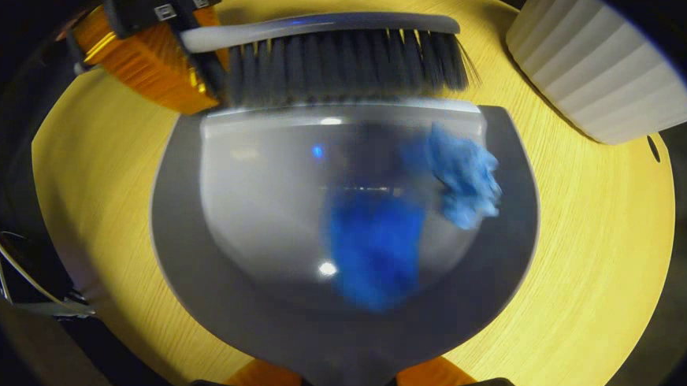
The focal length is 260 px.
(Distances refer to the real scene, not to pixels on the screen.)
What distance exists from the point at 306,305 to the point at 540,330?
178 mm

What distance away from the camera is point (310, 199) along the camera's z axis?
15.2cm

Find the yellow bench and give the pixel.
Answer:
[611,261]

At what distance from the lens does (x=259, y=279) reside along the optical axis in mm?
140

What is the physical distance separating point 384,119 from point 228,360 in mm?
210

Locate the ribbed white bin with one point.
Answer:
(600,64)

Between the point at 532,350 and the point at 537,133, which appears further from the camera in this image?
the point at 537,133

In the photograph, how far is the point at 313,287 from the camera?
13.6 cm

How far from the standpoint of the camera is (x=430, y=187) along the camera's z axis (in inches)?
5.80

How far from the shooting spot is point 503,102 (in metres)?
0.167

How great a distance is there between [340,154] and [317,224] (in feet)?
0.166

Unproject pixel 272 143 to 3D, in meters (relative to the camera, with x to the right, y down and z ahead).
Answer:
(-0.046, -0.037, 0.158)

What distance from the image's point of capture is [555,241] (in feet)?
0.444

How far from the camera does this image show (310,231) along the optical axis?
14.8 centimetres

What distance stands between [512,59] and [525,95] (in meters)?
0.060

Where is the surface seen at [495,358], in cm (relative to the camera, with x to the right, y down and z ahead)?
(11.0, 13.0, 11.8)

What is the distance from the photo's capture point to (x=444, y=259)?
0.140 meters
